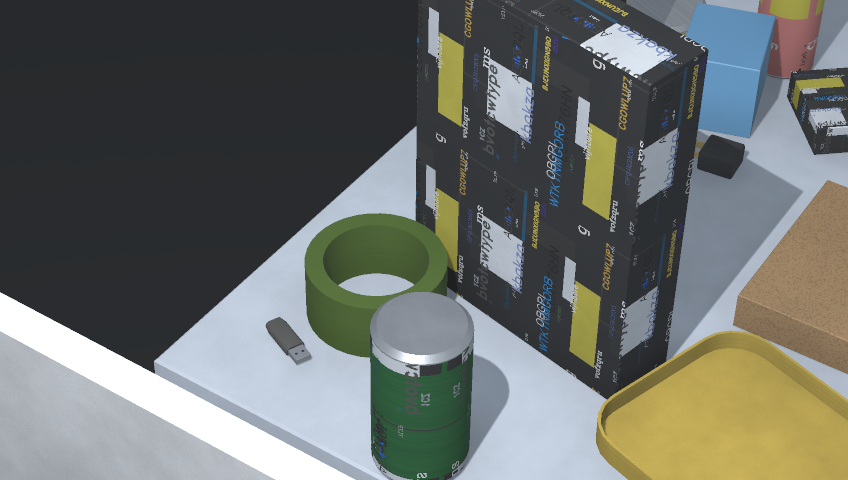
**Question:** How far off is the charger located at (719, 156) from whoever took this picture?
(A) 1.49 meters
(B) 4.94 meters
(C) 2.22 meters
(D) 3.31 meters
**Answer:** A

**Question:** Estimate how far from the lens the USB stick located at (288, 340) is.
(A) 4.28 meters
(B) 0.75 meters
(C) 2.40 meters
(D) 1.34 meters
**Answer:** D

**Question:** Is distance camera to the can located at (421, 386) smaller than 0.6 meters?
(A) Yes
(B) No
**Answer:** B

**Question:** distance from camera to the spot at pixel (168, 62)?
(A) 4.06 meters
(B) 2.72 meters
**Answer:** B

